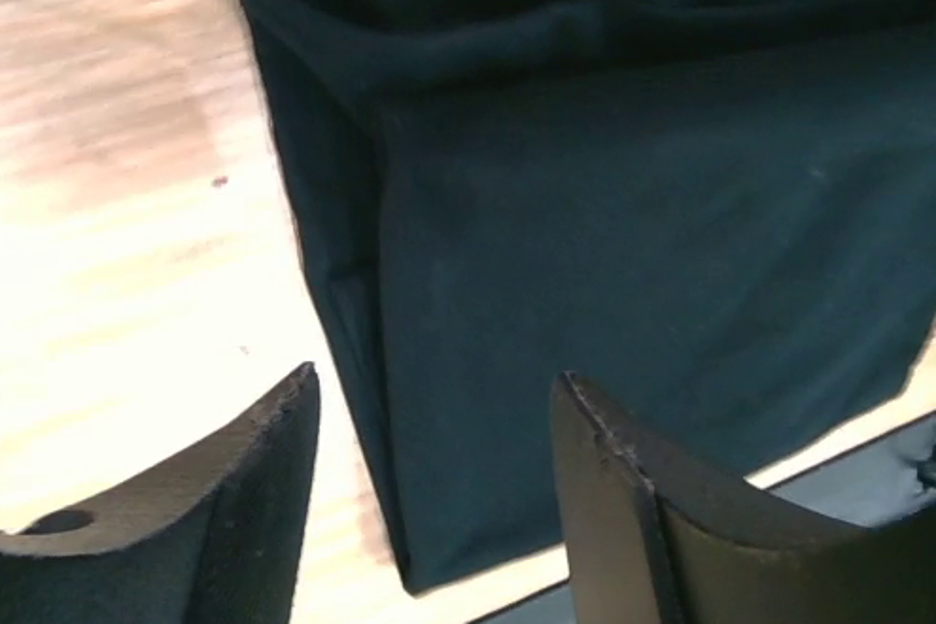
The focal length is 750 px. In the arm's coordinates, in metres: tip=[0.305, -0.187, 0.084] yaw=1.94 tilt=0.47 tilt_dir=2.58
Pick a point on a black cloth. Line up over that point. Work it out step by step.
Black cloth: pixel (630, 125)
Spot straight below the gripper: (347, 223)
Gap right in the image ~ 0.072 m
Gap up in the image ~ 0.025 m
Image right, in the arm's axes = (cos(yaw), sin(yaw)) = (cos(1.94), sin(1.94)) = (-0.361, 0.933)
Image up, in the arm's axes = (-sin(yaw), cos(yaw)) = (-0.933, -0.361)
Move = gap right * image right + gap up * image up = 0.072 * (-0.361, 0.933) + 0.025 * (-0.933, -0.361) = (-0.049, 0.058) m
Target = tip + move = (0.305, -0.187) + (-0.049, 0.058) = (0.256, -0.129) m
Distance to move = sqrt((-0.049)**2 + 0.058**2) = 0.076 m
Lined up before moving (within 0.02 m)? 0.076 >= 0.02, so no
